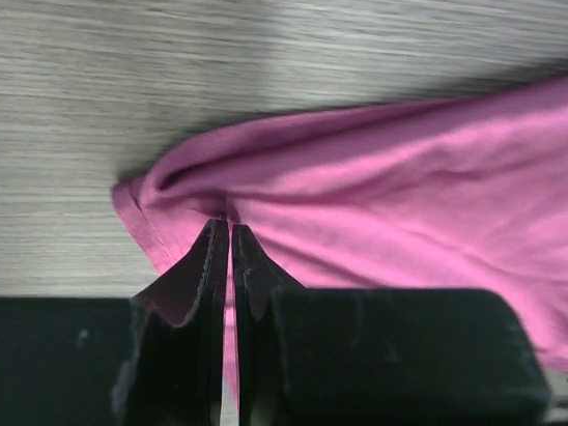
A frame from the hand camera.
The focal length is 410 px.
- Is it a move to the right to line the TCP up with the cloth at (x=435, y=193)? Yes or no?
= yes
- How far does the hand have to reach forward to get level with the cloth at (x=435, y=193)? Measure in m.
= 0.021
